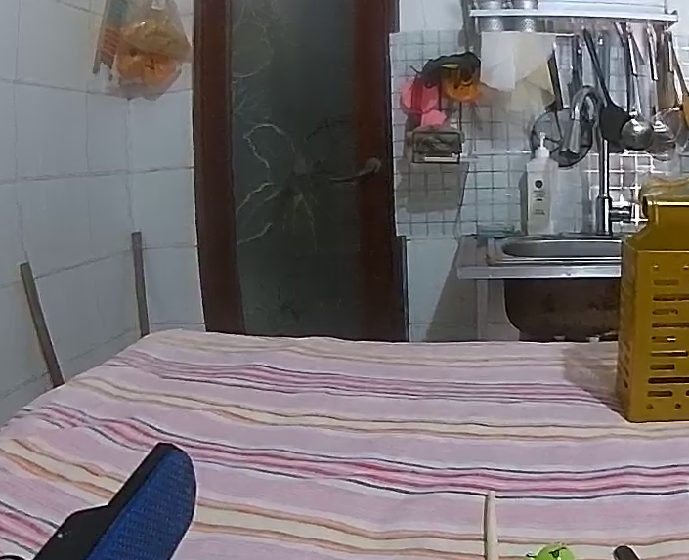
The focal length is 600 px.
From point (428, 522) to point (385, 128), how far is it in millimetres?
1535

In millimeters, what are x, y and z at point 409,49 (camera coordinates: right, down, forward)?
(173, -671, 1661)

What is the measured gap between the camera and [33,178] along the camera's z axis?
4.752 feet

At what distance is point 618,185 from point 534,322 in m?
0.582

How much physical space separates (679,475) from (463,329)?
4.759 ft

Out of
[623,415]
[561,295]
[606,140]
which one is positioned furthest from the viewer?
[606,140]

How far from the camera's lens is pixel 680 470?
1.041ft

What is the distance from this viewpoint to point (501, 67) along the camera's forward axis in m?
1.461

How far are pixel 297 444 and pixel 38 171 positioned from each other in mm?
1389

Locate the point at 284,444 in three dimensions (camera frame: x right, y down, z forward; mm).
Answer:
(-43, 113, 409)

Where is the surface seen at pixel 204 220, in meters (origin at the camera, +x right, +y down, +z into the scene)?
(-0.454, -0.190, 1.908)

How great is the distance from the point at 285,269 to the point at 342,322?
243mm

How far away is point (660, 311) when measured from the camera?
388 mm

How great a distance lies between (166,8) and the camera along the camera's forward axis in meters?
1.725

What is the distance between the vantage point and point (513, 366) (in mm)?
535

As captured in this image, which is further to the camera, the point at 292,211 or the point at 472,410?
the point at 292,211

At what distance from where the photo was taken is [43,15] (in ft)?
4.620

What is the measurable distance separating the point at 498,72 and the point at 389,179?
1.504 ft

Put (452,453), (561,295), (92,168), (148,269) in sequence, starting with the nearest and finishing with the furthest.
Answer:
(452,453) < (561,295) < (92,168) < (148,269)

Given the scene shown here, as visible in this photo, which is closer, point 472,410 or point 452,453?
point 452,453

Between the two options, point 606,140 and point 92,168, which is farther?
point 92,168

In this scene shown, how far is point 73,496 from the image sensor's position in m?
0.327

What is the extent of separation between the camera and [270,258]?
6.232ft
